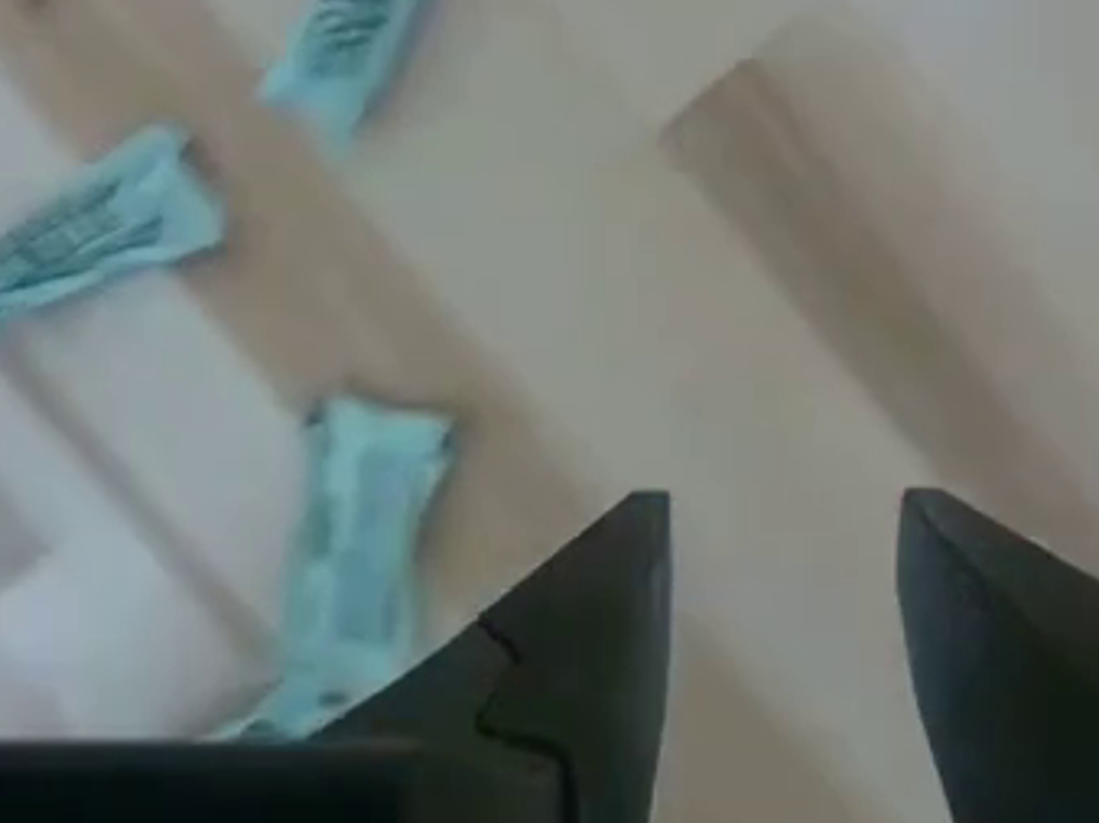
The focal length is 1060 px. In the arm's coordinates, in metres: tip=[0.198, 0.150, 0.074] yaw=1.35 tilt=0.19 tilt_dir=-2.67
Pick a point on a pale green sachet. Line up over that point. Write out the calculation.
Pale green sachet: pixel (138, 216)
Going straight down, the gripper lands at: (803, 349)
Offset right in the picture ~ -0.123 m
Offset up in the picture ~ 0.025 m
Picture right, in the arm's axes = (cos(yaw), sin(yaw)) = (cos(1.35), sin(1.35)) = (0.219, 0.976)
Picture up, in the arm's axes = (-sin(yaw), cos(yaw)) = (-0.976, 0.219)
Move = offset right * picture right + offset up * picture up = -0.123 * (0.219, 0.976) + 0.025 * (-0.976, 0.219) = (-0.051, -0.115) m
New position = tip + move = (0.198, 0.150) + (-0.051, -0.115) = (0.147, 0.035) m
Length of the move = sqrt((-0.051)**2 + (-0.115)**2) = 0.126 m
Lined up already (within 0.02 m)? 0.126 >= 0.02, so no
